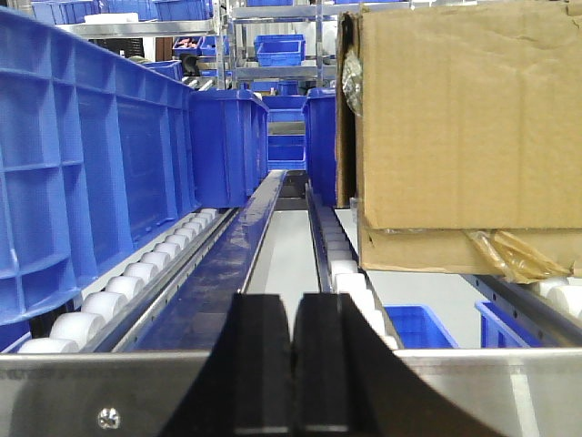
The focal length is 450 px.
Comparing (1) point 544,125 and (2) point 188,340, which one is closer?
(2) point 188,340

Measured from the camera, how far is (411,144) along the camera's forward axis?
1.048 feet

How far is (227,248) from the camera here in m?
0.457

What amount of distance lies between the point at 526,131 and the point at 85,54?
30.6cm

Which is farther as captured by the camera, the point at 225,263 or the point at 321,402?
the point at 225,263

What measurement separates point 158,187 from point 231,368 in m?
0.414

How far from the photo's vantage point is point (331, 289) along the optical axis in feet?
1.200

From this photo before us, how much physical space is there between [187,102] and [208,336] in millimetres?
415

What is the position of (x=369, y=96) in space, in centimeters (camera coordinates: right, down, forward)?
(5.6, -7.6, 32.0)

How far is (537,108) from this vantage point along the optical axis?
30.4 cm

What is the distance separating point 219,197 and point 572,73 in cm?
47.1

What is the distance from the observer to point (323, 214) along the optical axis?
1.895 feet

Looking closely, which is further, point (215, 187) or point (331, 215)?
point (215, 187)

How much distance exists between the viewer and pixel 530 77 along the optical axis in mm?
301

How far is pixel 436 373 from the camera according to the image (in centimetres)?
20.2

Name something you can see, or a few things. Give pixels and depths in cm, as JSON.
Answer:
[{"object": "brown cardboard box", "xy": [464, 119], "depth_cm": 31.2}, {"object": "steel rail", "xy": [110, 391], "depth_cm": 18.7}]

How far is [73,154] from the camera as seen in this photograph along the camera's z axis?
28.9cm

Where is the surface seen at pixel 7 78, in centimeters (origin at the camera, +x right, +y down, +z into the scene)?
(-14.7, -6.5, 23.2)
